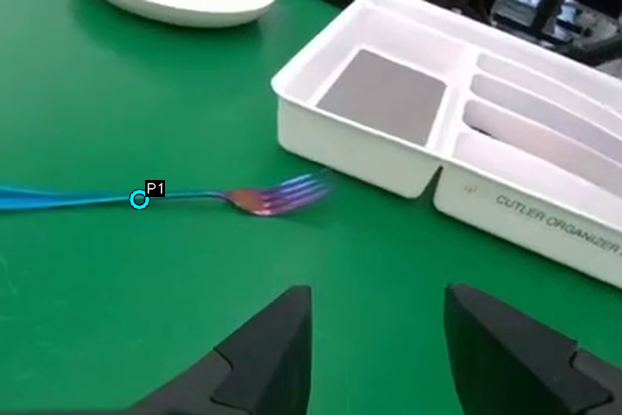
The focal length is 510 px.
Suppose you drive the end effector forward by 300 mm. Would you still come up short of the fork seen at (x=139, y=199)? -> No.
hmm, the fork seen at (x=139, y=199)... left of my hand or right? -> Left, no doubt.
